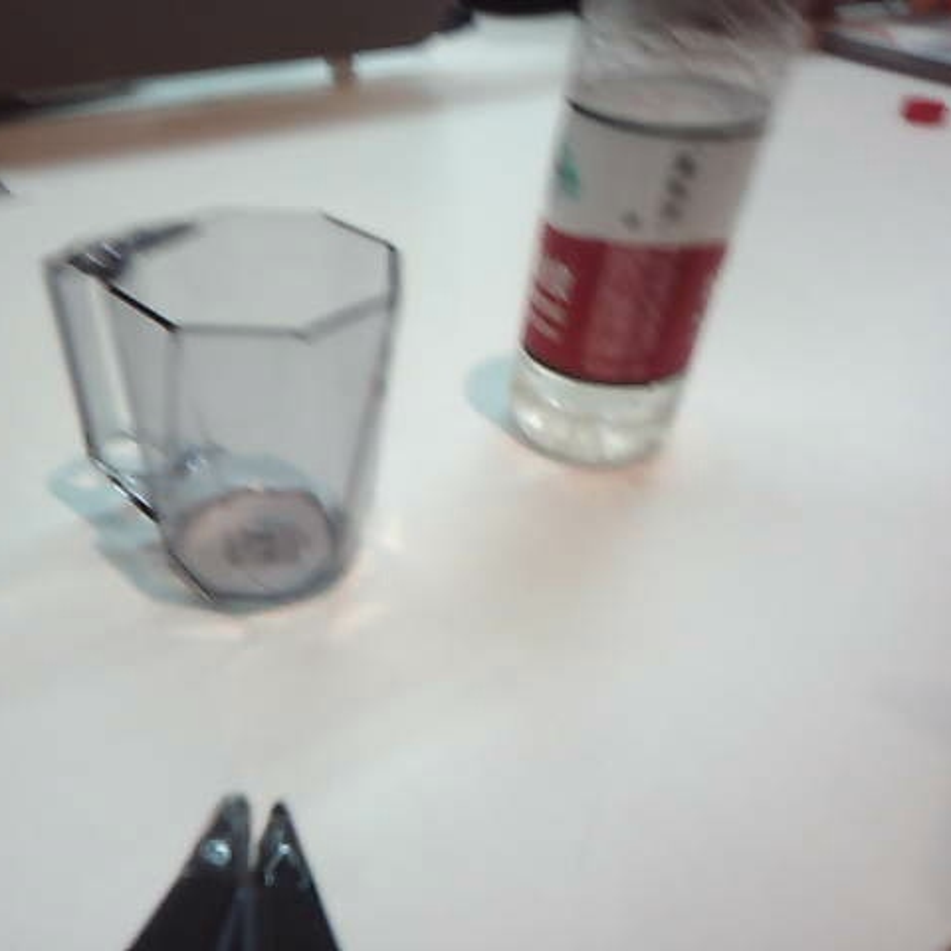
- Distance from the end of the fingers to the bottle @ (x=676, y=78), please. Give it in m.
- 0.252 metres
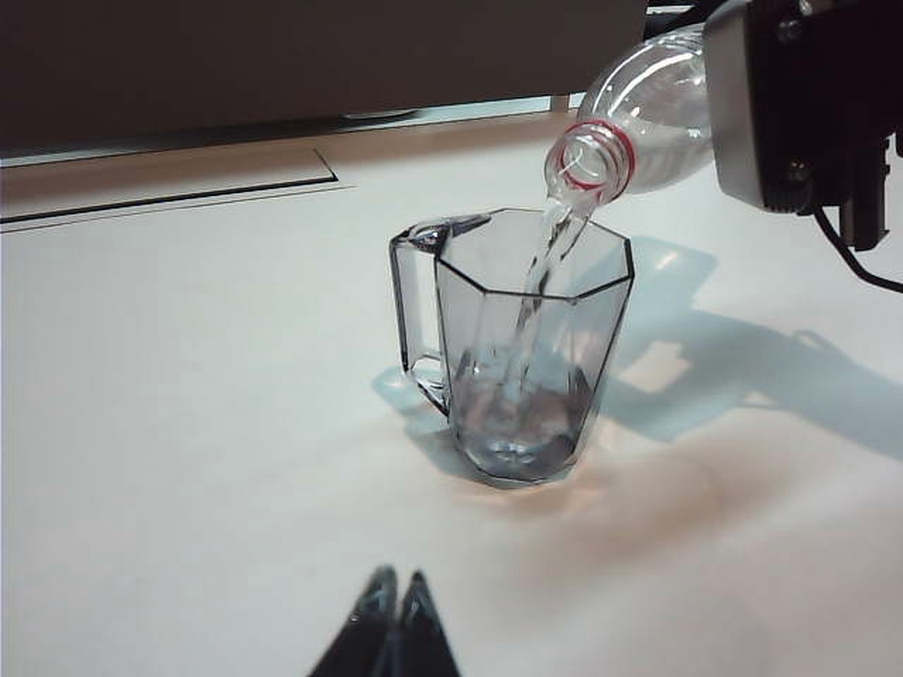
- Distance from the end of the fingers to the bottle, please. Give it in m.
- 0.220 metres
